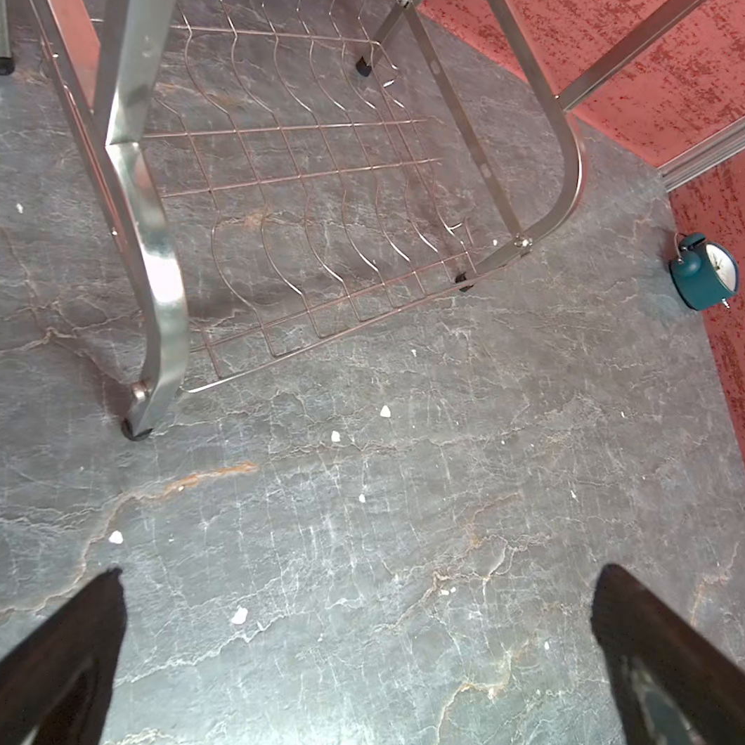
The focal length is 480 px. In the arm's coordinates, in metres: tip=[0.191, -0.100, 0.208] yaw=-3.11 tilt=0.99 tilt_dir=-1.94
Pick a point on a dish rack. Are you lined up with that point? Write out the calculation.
Dish rack: at (320, 232)
Going straight down, the gripper lands at: (158, 569)
Error right in the image ≈ 0.089 m
Error up in the image ≈ 0.228 m
Image right, in the arm's axes = (cos(yaw), sin(yaw)) = (cos(-3.11), sin(-3.11)) = (-1.000, -0.032)
Image up, in the arm's axes = (-sin(yaw), cos(yaw)) = (0.032, -1.000)
Move = error right × image right + error up × image up = 0.089 × (-1.000, -0.032) + 0.228 × (0.032, -1.000) = (-0.082, -0.231) m
New position = tip + move = (0.191, -0.100) + (-0.082, -0.231) = (0.109, -0.331) m
Distance to move = √((-0.082)² + (-0.231)²) = 0.245 m
Lined up (within 0.02 m)? 0.245 ≥ 0.02, so no
